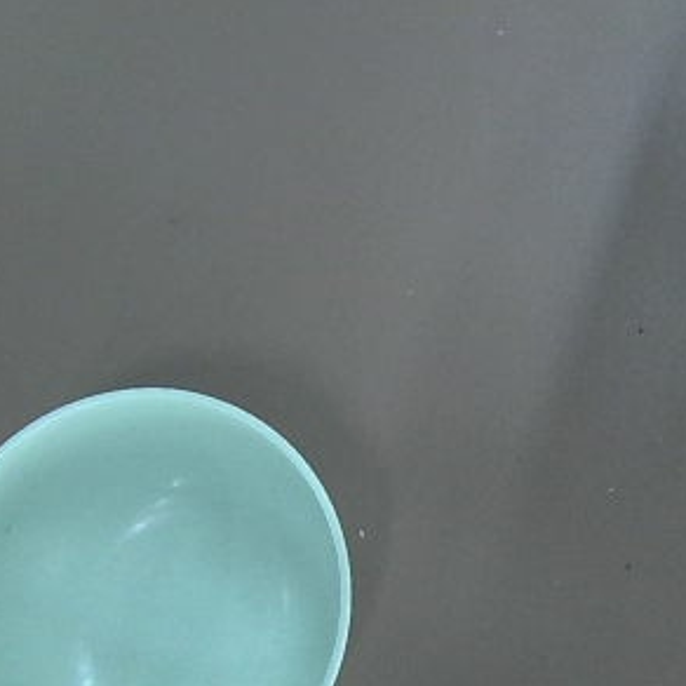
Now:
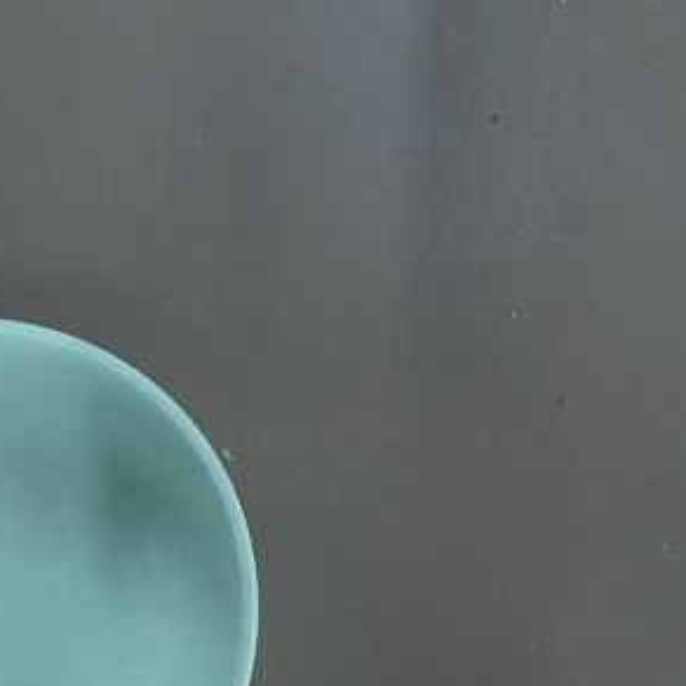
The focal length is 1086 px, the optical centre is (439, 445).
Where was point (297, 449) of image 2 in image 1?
[414, 545]
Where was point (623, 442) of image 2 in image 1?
[669, 615]
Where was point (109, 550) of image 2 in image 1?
[256, 581]
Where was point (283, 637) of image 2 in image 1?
[362, 685]
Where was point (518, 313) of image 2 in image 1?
[614, 488]
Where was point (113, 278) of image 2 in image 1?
[319, 379]
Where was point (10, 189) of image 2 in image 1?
[265, 293]
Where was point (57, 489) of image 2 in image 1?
[233, 526]
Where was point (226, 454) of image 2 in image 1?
[360, 534]
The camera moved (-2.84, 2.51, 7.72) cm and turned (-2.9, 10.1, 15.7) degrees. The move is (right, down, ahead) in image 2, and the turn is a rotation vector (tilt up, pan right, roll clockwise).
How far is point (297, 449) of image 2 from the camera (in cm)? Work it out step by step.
Match in image 1: (414, 545)
Lens distortion: small
Corrected for the turn = (414, 545) rotated by (2.9, -10.1, -15.7) degrees = (244, 521)
Parallax in y = 521 - 449 = 72 px
Pixels from centre = 521 - 445 = 76 px
Depth = (focal length · move down - pixels from centre · move ahead) / parallax = (1086 · 2.51 - 76 · 7.72) / 72 = (2725.86 - 586.72) / 72 = 2139.14 / 72 = 29.7 cm
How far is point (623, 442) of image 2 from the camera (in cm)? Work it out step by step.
Match in image 1: (669, 615)
Lens distortion: small
Corrected for the turn = (669, 615) rotated by (2.9, -10.1, -15.7) degrees = (504, 515)
Parallax in x = 504 - 623 = -119 px
Pixels from centre = 504 - 439 = 65 px
Depth = (focal length · move right - pixels from centre · move ahead) / parallax = (1086 · (-2.84) - 65 · 7.72) / (-119) = (-3084.24 - 501.8) / (-119) = -3586.04 / (-119) = 30.1 cm
